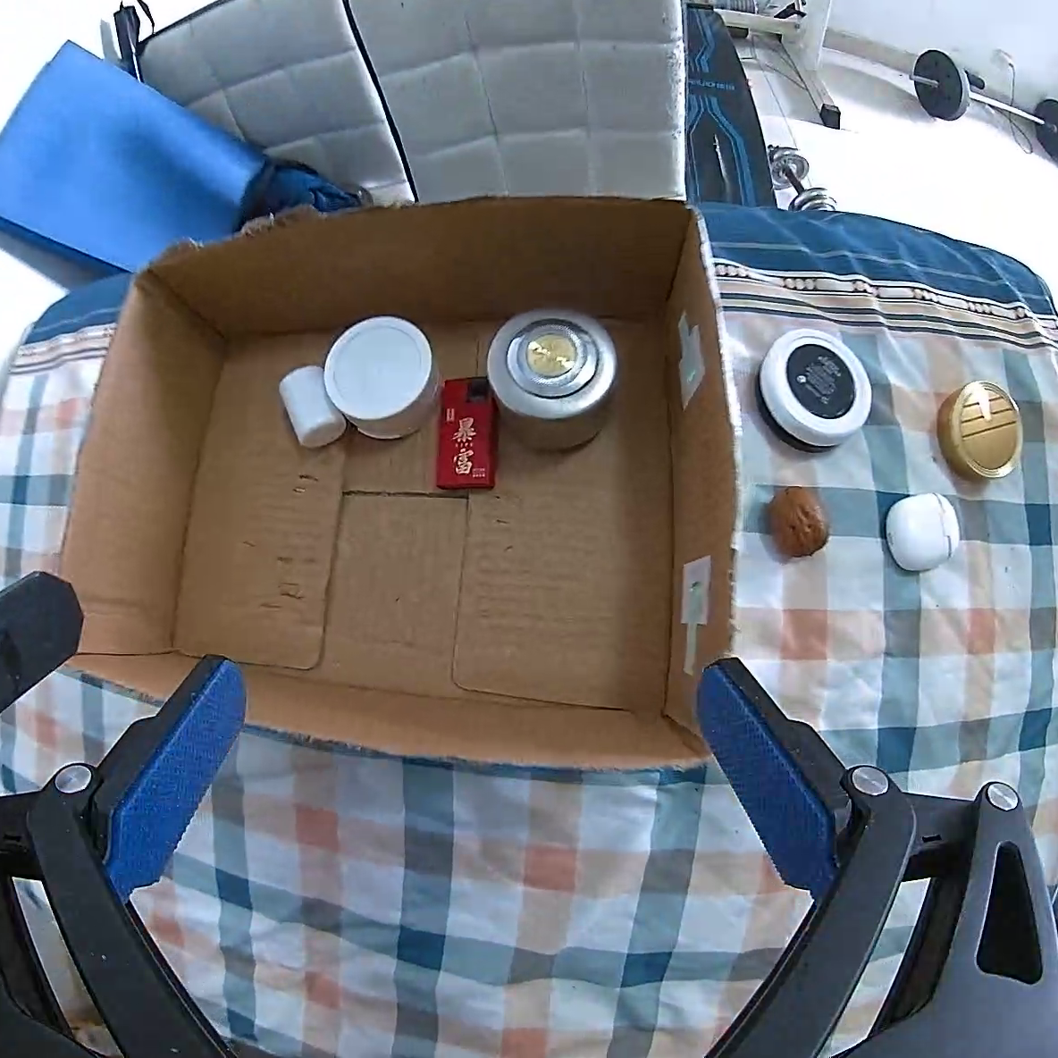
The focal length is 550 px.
If a detector's box slid from the walnut onto the small white cylinder at (310, 408) by mistake, did it slide right or left?
Left
If the image were flipped top to bottom before planning, on which side, left or right, would the walnut appear?
Right
